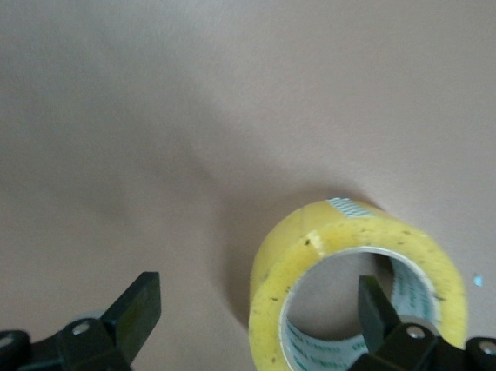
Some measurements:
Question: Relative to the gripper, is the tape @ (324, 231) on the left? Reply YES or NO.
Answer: NO.

